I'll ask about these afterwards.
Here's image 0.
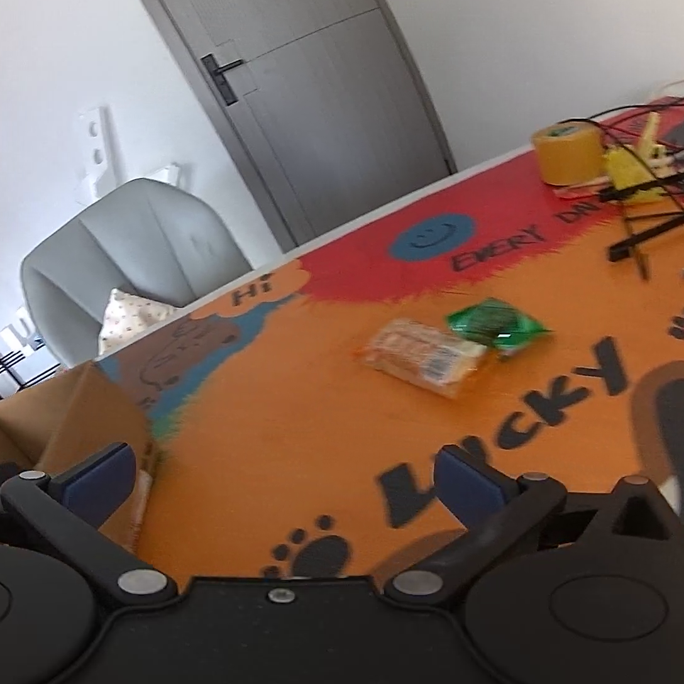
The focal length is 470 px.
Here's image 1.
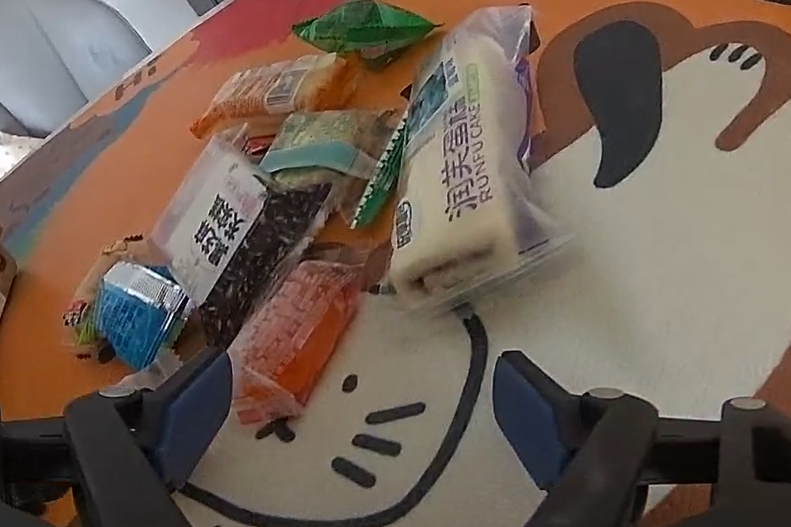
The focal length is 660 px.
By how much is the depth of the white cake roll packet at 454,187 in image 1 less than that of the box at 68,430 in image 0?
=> 9.8 centimetres
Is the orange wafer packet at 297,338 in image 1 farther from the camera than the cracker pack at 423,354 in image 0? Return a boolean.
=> False
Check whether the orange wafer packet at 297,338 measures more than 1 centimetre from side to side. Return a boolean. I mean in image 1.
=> True
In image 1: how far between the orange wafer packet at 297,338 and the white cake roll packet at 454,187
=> 6.5 centimetres
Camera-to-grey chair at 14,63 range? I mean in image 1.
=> 97.6 centimetres
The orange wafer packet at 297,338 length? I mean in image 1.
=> 5.9 centimetres
